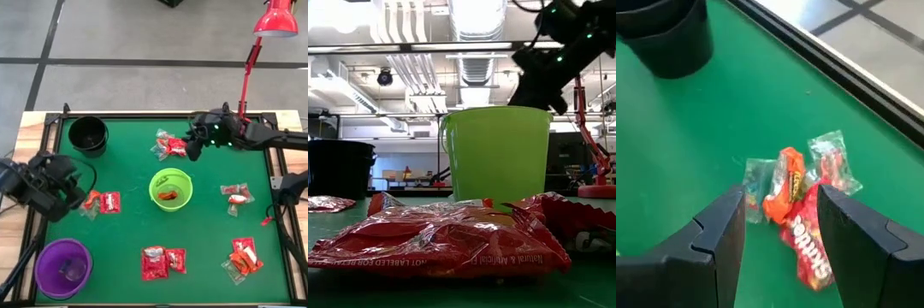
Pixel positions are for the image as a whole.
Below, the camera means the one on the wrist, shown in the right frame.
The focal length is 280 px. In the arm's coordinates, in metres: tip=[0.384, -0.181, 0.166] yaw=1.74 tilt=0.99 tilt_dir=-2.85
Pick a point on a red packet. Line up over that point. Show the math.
Red packet: at (811, 246)
Spot straight below the gripper: (807, 279)
Offset right in the image ~ 0.006 m
Offset up in the image ~ 0.024 m
Image right, in the arm's axes = (cos(yaw), sin(yaw)) = (cos(1.74), sin(1.74)) = (-0.168, 0.986)
Image up, in the arm's axes = (-sin(yaw), cos(yaw)) = (-0.986, -0.168)
Move = offset right * image right + offset up * image up = 0.006 * (-0.168, 0.986) + 0.024 * (-0.986, -0.168) = (-0.025, 0.002) m
Target = tip + move = (0.384, -0.181) + (-0.025, 0.002) = (0.359, -0.179) m
Length of the move = sqrt((-0.025)**2 + 0.002**2) = 0.025 m
Lined up to begin with (within 0.02 m)? 0.025 >= 0.02, so no
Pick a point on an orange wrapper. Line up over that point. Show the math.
Orange wrapper: at (787, 192)
Spot straight below the gripper: (807, 279)
Offset right in the image ~ -0.011 m
Offset up in the image ~ 0.076 m
Image right, in the arm's axes = (cos(yaw), sin(yaw)) = (cos(1.74), sin(1.74)) = (-0.168, 0.986)
Image up, in the arm's axes = (-sin(yaw), cos(yaw)) = (-0.986, -0.168)
Move = offset right * image right + offset up * image up = -0.011 * (-0.168, 0.986) + 0.076 * (-0.986, -0.168) = (-0.073, -0.024) m
Target = tip + move = (0.384, -0.181) + (-0.073, -0.024) = (0.311, -0.205) m
Length of the move = sqrt((-0.073)**2 + (-0.024)**2) = 0.077 m
Lined up to begin with (within 0.02 m)? 0.077 >= 0.02, so no
